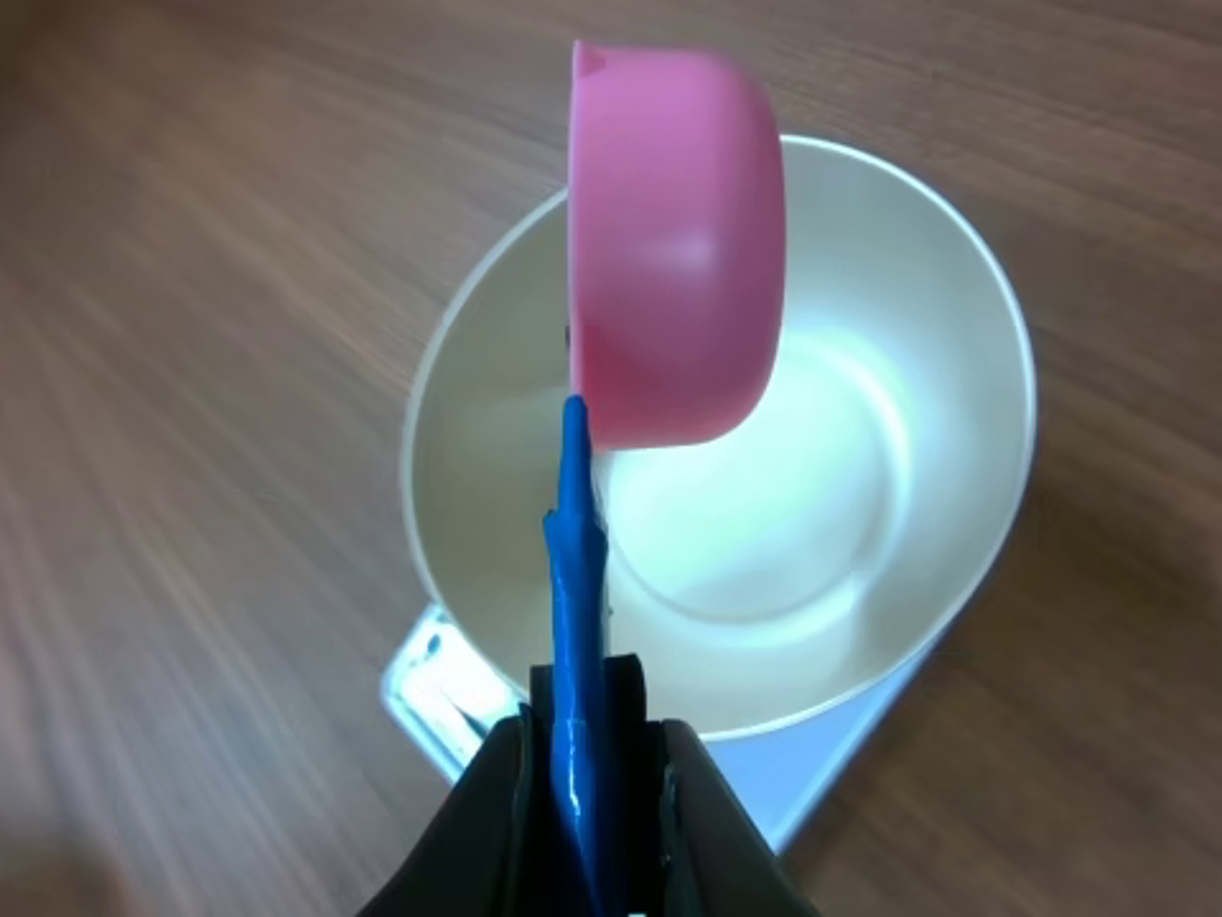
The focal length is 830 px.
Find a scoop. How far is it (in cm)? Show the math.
Position in the image: (675, 207)
Edge pixels: (568, 244), (785, 244)
Span in the image = 785 - 568 = 217 px
Physical span ~ 3.4 cm
Depth = focal length * physical span / span in the image = 830 * 3.4 / 217 = 13.0 cm
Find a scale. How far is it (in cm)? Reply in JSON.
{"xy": [444, 691], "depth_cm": 31.2}
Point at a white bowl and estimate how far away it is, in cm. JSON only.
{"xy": [805, 533], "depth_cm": 25.3}
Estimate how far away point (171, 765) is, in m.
0.378
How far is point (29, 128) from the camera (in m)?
0.637
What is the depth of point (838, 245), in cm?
24.5
